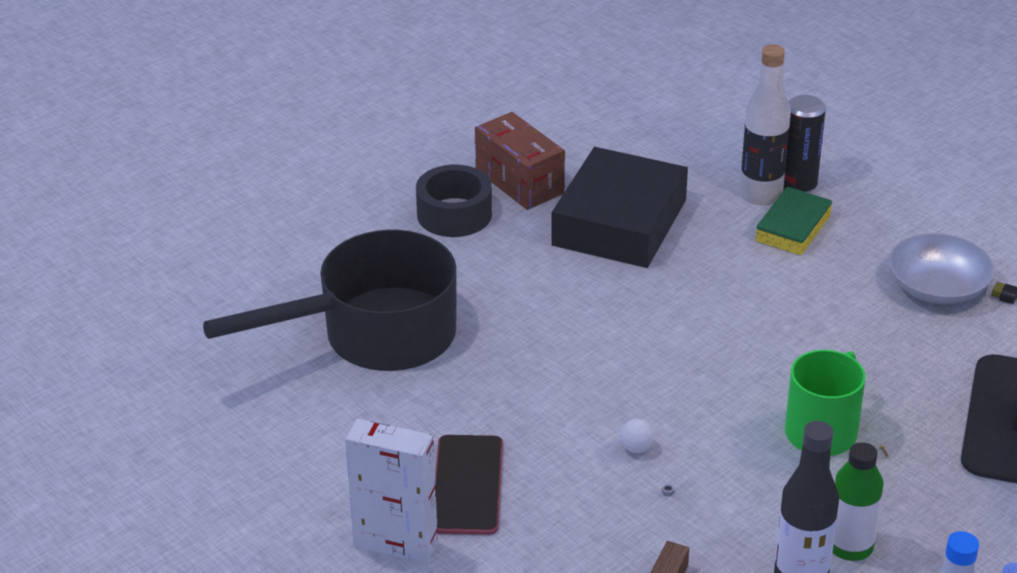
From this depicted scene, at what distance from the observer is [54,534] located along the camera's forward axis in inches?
88.76

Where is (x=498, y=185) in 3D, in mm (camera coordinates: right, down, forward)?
(-14, -141, 2773)

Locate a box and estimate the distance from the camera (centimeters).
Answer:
(392, 490), 216.0 centimeters

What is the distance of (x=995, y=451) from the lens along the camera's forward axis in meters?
2.34

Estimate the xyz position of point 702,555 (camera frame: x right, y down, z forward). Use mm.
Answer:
(217, 300, 2223)

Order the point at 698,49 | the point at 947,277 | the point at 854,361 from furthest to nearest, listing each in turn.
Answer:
the point at 698,49 → the point at 947,277 → the point at 854,361

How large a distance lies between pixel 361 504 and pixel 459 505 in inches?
5.39

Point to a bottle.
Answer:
(766, 133)

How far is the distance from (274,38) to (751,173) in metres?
0.83

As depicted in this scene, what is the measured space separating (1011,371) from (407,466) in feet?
2.62

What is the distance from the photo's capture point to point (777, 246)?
104.73 inches

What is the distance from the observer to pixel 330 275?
2.52 m

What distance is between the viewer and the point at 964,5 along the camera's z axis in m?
3.16

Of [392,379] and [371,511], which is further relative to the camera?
[392,379]

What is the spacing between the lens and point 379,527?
2203 millimetres

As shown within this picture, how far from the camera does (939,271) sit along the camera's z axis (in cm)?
261.6

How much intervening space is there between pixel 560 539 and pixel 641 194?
599mm

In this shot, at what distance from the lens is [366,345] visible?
8.039ft
